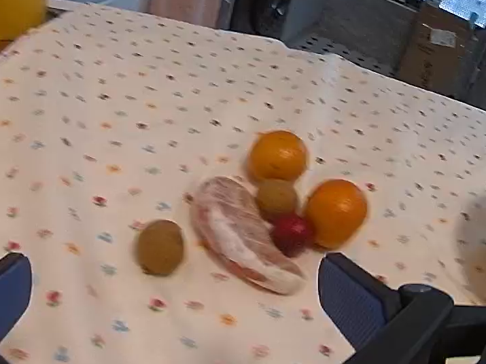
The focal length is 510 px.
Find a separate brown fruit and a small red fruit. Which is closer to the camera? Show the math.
Separate brown fruit: at (161, 248), depth ≈ 24.6 cm
Small red fruit: at (293, 233), depth ≈ 27.4 cm
Compare the depths: 24.6 < 27.4
Closer to the camera: separate brown fruit
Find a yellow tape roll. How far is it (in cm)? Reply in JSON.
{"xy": [6, 0], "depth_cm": 43.0}
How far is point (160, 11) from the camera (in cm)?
125.3
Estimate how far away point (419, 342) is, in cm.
7.3
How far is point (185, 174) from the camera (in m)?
0.33
